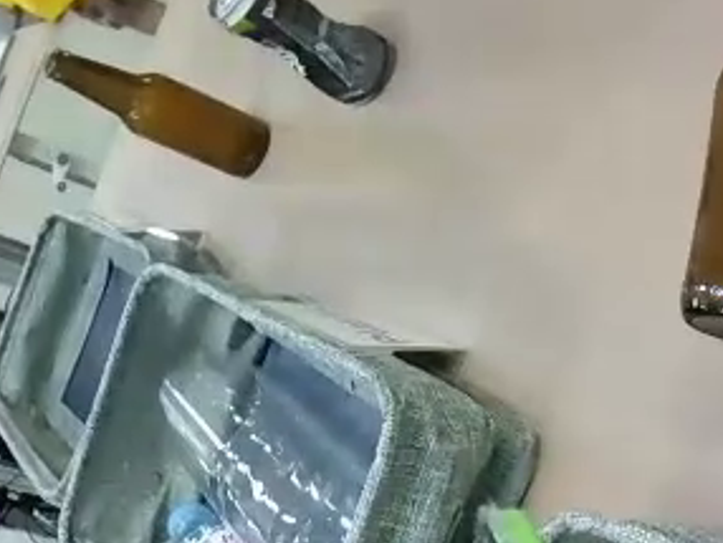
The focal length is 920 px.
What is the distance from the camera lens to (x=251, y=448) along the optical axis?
61.8 cm

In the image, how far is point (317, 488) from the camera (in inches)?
21.82

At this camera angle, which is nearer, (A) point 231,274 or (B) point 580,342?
(B) point 580,342

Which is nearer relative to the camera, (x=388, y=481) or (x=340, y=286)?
(x=388, y=481)

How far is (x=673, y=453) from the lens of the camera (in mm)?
395

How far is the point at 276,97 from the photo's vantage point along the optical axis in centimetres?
77.7

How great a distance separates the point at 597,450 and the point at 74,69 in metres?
0.477

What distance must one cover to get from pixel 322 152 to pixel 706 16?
12.86 inches

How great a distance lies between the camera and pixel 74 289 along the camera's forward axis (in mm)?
921

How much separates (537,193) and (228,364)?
258 millimetres

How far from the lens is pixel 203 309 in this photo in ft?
2.084

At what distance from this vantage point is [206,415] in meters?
0.642

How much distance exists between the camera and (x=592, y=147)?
490 millimetres

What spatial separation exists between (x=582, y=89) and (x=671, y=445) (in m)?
0.211

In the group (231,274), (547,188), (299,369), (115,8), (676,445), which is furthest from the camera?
(115,8)

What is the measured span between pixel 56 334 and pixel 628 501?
67.6cm

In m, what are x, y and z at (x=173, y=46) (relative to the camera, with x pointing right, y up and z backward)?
(-0.205, 0.253, -0.989)

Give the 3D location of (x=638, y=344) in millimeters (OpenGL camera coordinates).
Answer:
(134, -34, -431)

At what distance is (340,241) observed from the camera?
64.4 centimetres

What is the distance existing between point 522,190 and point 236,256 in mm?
302

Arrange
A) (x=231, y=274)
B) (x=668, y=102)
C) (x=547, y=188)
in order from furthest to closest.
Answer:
(x=231, y=274)
(x=547, y=188)
(x=668, y=102)

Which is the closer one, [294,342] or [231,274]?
[294,342]

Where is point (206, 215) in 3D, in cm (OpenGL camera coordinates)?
(-13.7, 5.0, -80.8)
